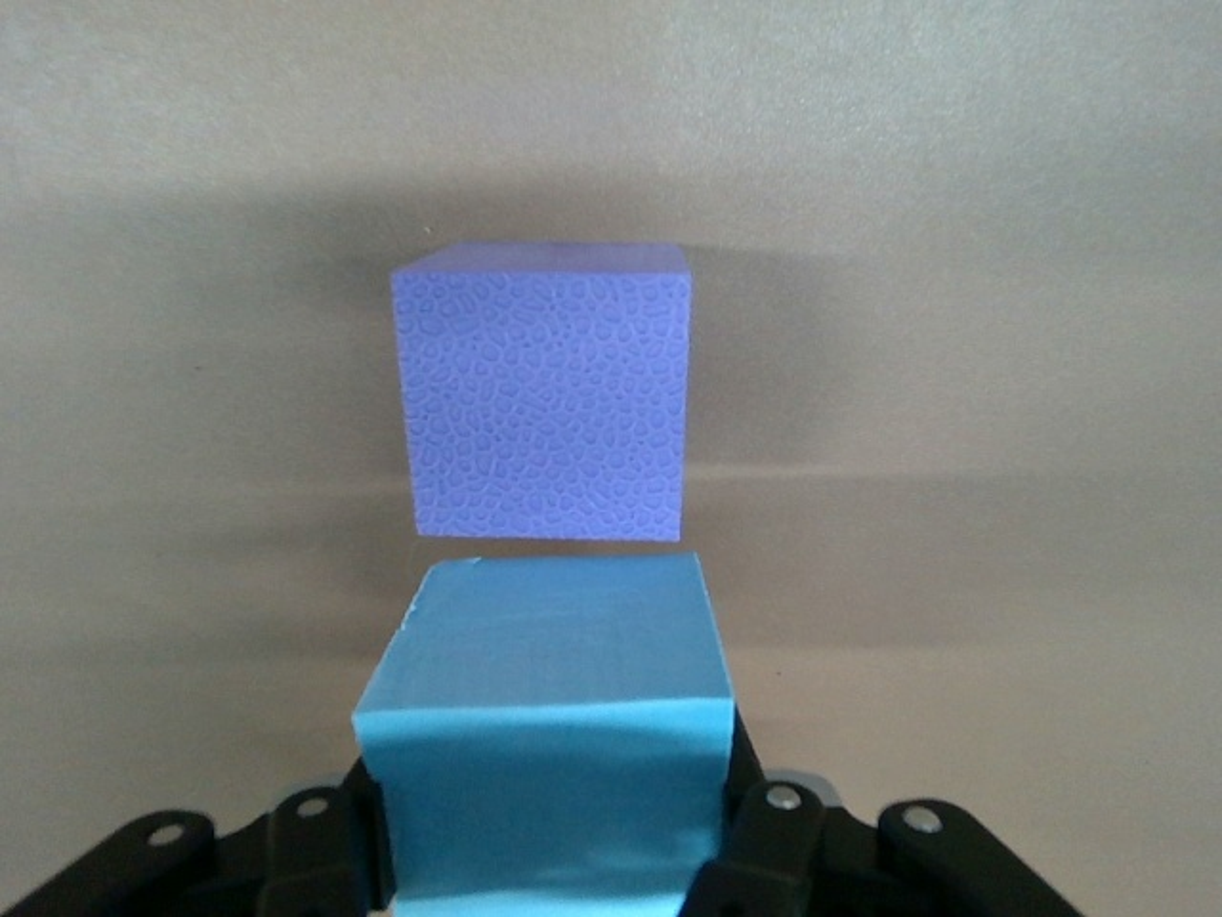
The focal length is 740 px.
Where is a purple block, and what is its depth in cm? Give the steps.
Position in the image: (545, 390)
Edges: (402, 389), (686, 394)
Size in pixels = sqrt((686 - 402)^2 + (394 - 389)^2) = 284 px
Actual size: about 6.3 cm
Distance from the camera = focal length * actual size / size in pixels = 740 * 6.3 / 284 = 16.4 cm
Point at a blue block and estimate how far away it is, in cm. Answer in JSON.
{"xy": [552, 688], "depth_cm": 12.2}
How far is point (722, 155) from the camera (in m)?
0.196
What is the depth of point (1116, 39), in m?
0.182
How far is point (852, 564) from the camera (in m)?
0.242
